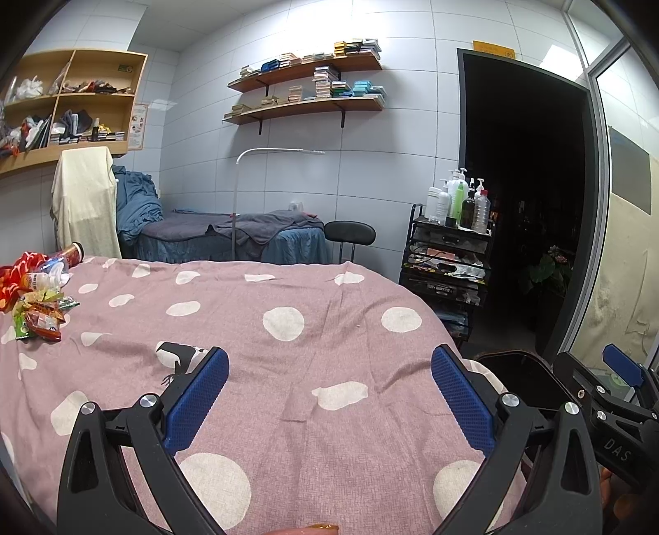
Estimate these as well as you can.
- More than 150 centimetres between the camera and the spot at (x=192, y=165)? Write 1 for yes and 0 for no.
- 1
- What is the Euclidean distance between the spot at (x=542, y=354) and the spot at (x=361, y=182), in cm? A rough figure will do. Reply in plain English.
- Roughly 190 centimetres in a straight line.
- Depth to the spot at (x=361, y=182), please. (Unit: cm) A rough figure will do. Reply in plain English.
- I'd estimate 149 centimetres.
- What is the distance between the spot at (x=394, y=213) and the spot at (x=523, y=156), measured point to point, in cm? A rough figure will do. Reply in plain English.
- approx 202 centimetres
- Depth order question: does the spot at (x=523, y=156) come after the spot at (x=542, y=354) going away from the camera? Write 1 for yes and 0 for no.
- 1
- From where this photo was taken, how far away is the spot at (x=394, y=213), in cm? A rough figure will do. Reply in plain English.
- The depth is 146 centimetres.
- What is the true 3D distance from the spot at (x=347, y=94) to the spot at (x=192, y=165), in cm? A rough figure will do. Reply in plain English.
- approx 172 centimetres
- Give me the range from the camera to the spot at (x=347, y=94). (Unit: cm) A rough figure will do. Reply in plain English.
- Depth: 121 centimetres.
